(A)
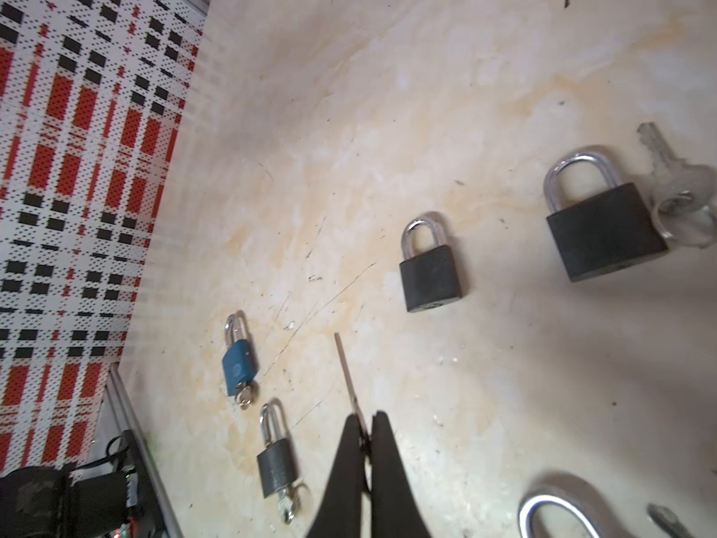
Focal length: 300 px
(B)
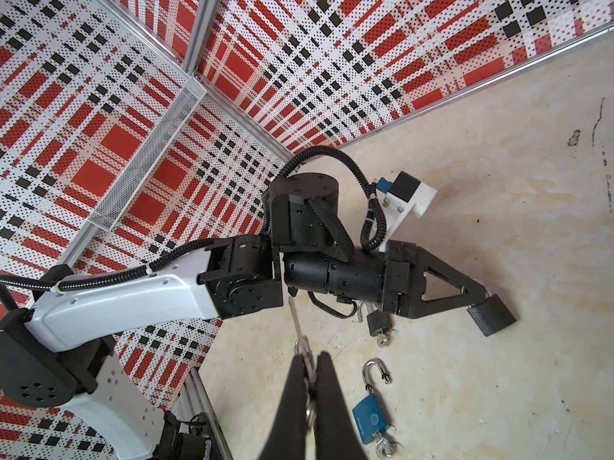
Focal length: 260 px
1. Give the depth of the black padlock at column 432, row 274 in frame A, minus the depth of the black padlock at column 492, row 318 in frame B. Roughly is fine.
-4 inches.
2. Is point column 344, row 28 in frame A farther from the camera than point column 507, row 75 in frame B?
No.
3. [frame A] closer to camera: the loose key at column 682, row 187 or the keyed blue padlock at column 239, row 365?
The loose key.
